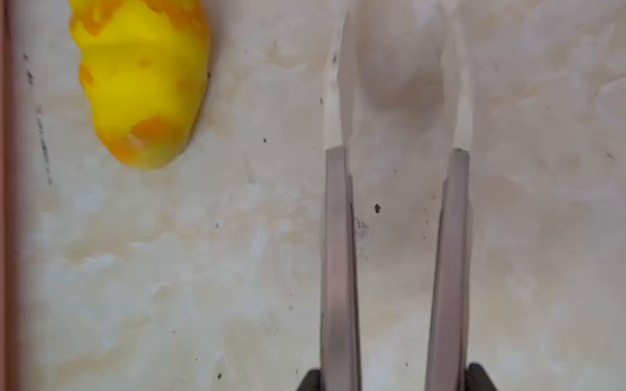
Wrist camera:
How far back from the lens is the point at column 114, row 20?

17.8 centimeters

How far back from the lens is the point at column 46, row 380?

20.3 centimeters

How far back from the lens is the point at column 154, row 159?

19.2 centimeters

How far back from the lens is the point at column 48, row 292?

20.9 centimeters

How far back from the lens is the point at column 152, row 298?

19.8 centimeters

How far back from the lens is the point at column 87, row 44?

18.4 centimeters

